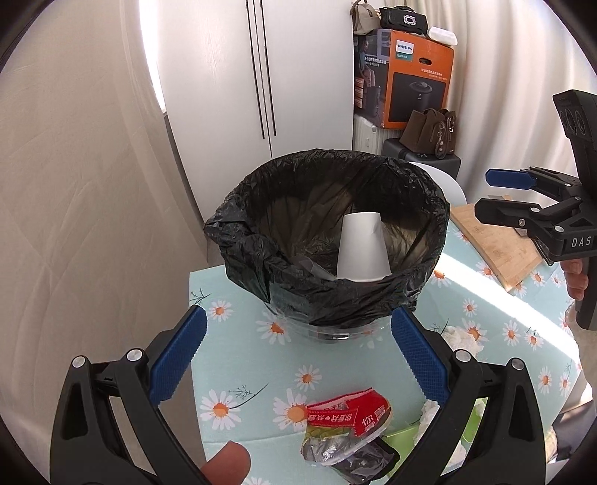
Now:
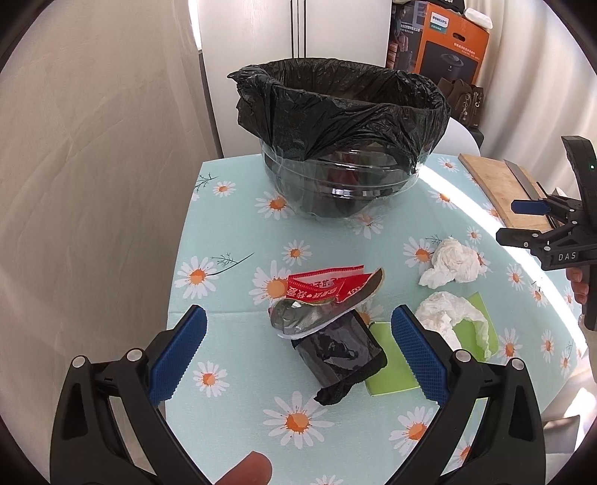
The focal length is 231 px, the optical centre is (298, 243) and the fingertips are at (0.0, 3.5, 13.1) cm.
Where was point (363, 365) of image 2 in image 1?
[382, 468]
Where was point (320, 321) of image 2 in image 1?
[343, 447]
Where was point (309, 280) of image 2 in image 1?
[325, 406]
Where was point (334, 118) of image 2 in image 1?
[340, 306]
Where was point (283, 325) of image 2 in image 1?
[313, 453]
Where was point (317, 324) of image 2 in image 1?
[341, 449]
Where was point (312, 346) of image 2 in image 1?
[339, 464]
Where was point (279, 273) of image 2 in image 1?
[296, 399]
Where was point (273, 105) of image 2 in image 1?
[267, 279]
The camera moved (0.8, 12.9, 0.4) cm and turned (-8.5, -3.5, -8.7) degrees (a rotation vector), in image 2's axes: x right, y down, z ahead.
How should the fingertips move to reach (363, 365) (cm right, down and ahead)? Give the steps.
In image 1: (382, 468)
Lens distortion: too large to triangulate
Depth ~ 16.9 cm
Right of the camera ~ 5.5 cm
Down from the camera ~ 10.2 cm
Offset = (right, down, depth) - fingertips = (5.5, 10.2, 16.9) - (0.0, 3.5, 13.1) = (5.5, 6.7, 3.8) cm
Would closing now pinch that exact spot? no
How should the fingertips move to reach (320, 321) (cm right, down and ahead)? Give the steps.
In image 1: (343, 447)
Lens distortion: too large to triangulate
Depth ~ 18.4 cm
Right of the camera ~ 1.8 cm
Down from the camera ~ 6.5 cm
Offset = (right, down, depth) - fingertips = (1.8, 6.5, 18.4) - (0.0, 3.5, 13.1) = (1.8, 3.0, 5.3) cm
Would closing now pinch that exact spot? no
